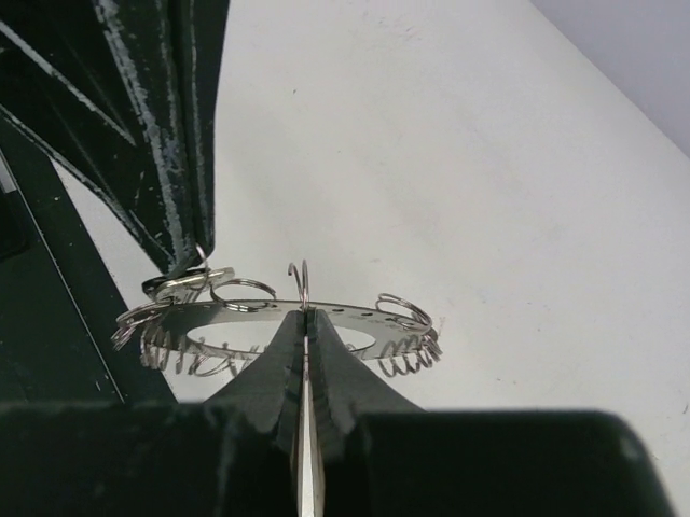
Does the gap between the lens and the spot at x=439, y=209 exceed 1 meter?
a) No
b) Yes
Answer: a)
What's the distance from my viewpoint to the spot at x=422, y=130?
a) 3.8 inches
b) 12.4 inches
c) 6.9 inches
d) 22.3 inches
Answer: d)
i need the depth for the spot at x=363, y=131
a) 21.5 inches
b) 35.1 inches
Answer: a)
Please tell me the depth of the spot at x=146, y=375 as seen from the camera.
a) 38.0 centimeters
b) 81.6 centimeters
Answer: a)
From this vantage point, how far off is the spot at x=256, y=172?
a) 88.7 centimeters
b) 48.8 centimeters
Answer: b)
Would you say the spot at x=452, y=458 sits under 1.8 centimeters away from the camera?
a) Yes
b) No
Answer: b)
